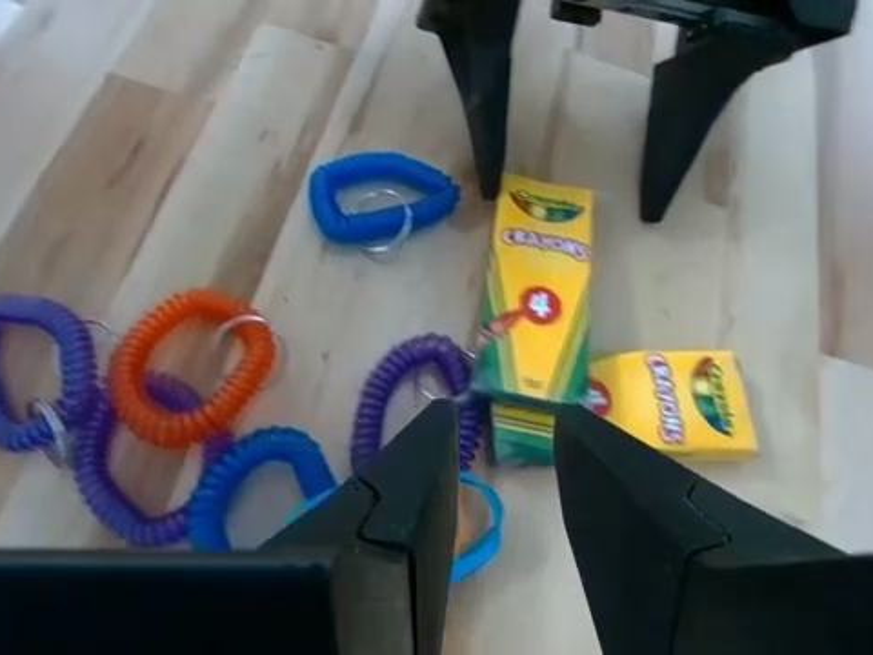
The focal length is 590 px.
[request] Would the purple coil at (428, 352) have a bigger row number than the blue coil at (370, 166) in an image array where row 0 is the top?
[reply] yes
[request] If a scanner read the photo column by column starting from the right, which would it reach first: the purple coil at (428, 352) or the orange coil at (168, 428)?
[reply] the purple coil
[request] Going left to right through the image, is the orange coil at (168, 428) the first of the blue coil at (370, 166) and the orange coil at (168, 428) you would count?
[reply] yes
